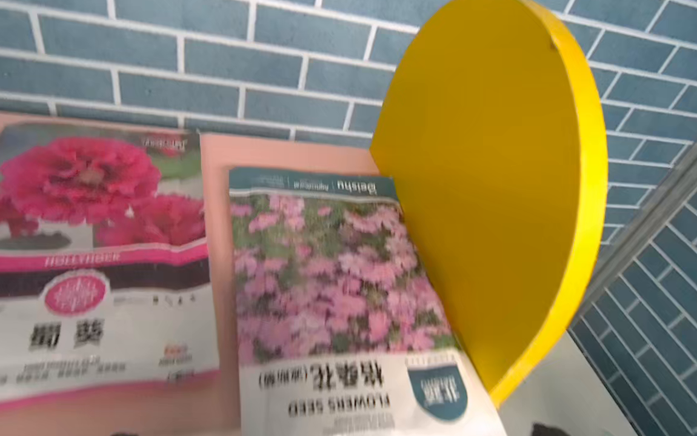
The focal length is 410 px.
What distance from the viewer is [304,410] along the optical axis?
0.168 meters

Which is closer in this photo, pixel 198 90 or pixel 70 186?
pixel 70 186

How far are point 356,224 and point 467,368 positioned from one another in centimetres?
9.7

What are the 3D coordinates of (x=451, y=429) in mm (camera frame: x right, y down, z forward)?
(43, 84, 178)

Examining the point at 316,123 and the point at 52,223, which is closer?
the point at 52,223

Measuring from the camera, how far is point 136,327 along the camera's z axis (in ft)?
0.570

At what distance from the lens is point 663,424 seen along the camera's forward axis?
2.319 feet

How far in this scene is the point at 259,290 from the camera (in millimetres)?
201

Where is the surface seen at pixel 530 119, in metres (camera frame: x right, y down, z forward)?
(0.075, -0.038, 0.170)

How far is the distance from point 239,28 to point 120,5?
4.15 inches

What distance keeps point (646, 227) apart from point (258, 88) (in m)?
0.685

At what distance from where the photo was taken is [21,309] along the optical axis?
16.5 cm

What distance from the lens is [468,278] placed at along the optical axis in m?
0.207

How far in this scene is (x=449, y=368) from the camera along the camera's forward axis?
0.197 m

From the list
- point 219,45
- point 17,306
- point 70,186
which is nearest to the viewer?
point 17,306

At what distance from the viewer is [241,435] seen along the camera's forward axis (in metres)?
0.157

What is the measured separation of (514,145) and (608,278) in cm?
75.2
